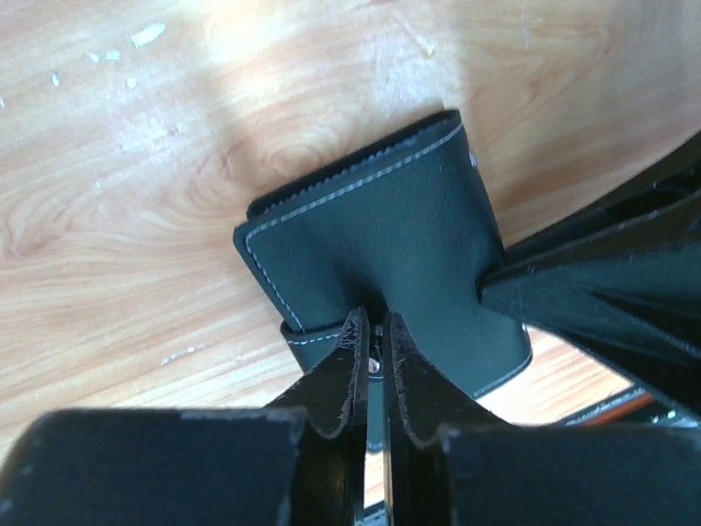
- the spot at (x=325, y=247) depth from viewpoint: 14.6 cm
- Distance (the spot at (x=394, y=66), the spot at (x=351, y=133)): 2.4 cm
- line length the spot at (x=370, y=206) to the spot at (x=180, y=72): 6.4 cm
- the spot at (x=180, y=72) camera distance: 13.2 cm
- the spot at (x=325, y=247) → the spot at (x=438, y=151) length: 4.5 cm
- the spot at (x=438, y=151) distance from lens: 14.2 cm
